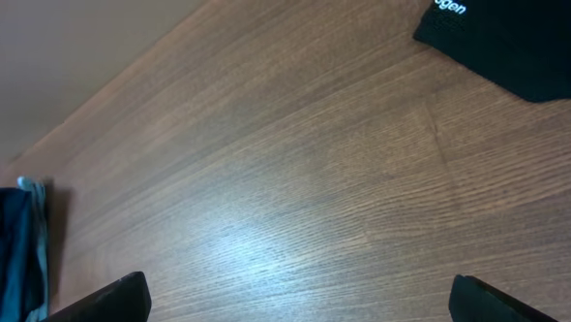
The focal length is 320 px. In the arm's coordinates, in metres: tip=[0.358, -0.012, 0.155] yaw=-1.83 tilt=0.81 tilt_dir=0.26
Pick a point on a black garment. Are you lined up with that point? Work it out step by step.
Black garment: at (532, 44)
Where the gripper would land, going straight down: (409, 269)
Error right in the picture ≈ 0.098 m
Error up in the picture ≈ 0.153 m
Picture right, in the arm's axes = (cos(yaw), sin(yaw)) = (cos(-1.83), sin(-1.83)) = (-0.256, -0.967)
Picture up, in the arm's axes = (-sin(yaw), cos(yaw)) = (0.967, -0.256)
Move = error right × picture right + error up × picture up = 0.098 × (-0.256, -0.967) + 0.153 × (0.967, -0.256) = (0.123, -0.134) m
Goal = tip + move = (0.358, -0.012) + (0.123, -0.134) = (0.481, -0.146) m
Distance to move = √(0.123² + (-0.134)²) = 0.182 m
Lined up (within 0.02 m)? 0.182 ≥ 0.02, so no
